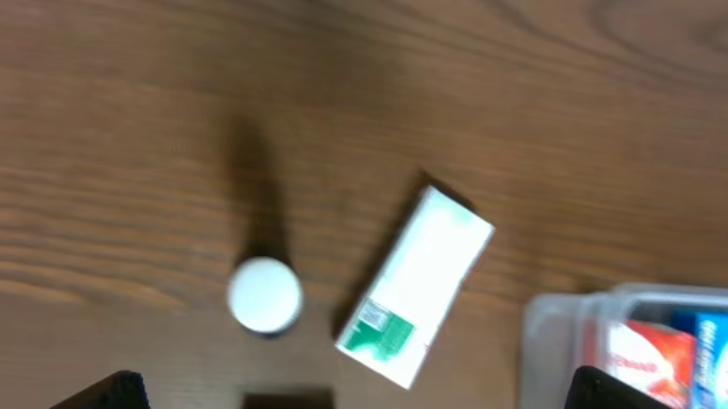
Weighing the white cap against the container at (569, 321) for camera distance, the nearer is the white cap.
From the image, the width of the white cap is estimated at 1.2 inches.
